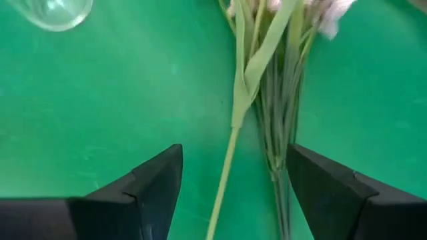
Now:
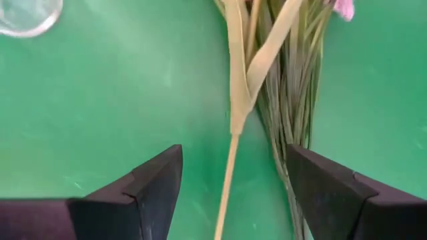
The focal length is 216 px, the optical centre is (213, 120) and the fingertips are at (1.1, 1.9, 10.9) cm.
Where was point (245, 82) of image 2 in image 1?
[243, 78]
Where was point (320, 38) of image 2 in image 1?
[306, 52]
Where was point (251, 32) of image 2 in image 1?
[254, 36]
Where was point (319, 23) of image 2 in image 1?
[307, 39]
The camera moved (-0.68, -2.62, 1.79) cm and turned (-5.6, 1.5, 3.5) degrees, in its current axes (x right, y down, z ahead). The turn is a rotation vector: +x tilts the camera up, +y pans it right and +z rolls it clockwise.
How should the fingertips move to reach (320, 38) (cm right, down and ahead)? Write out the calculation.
Same point in image 1: (306, 52)
Lens distortion: small
Corrected for the turn = (306, 52) rotated by (5.6, -1.5, -3.5) degrees = (298, 23)
Shift in x = 298 - 320 = -22 px
Pixels from centre = 298 - 213 = 85 px
Depth = (focal length * move right - pixels from centre * move ahead) / shift = (216 * (-0.68) - 85 * 1.79) / (-22) = (-146.88 - 152.15) / (-22) = -299.03 / (-22) = 13.6 cm
Right of the camera = (x - centre x) * depth / focal length = (320 - 213) * 13.6 / 216 = 6.7 cm
Down from the camera = (y - centre y) * depth / focal length = (38 - 120) * 13.6 / 216 = -5.2 cm
Offset = (right, down, depth) - fingertips = (6.7, -5.2, 13.6) - (1.1, 1.9, 10.9) = (5.6, -7.1, 2.7) cm
Between the fingers? no
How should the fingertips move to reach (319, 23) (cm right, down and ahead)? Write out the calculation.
Same point in image 1: (307, 39)
Lens distortion: small
Corrected for the turn = (307, 39) rotated by (5.6, -1.5, -3.5) degrees = (298, 9)
Shift in x = 298 - 319 = -21 px
Pixels from centre = 298 - 213 = 85 px
Depth = (focal length * move right - pixels from centre * move ahead) / shift = (216 * (-0.68) - 85 * 1.79) / (-21) = (-146.88 - 152.15) / (-21) = -299.03 / (-21) = 14.2 cm
Right of the camera = (x - centre x) * depth / focal length = (319 - 213) * 14.2 / 216 = 7.0 cm
Down from the camera = (y - centre y) * depth / focal length = (23 - 120) * 14.2 / 216 = -6.4 cm
Offset = (right, down, depth) - fingertips = (7.0, -6.4, 14.2) - (1.1, 1.9, 10.9) = (5.9, -8.3, 3.3) cm
Between the fingers? no
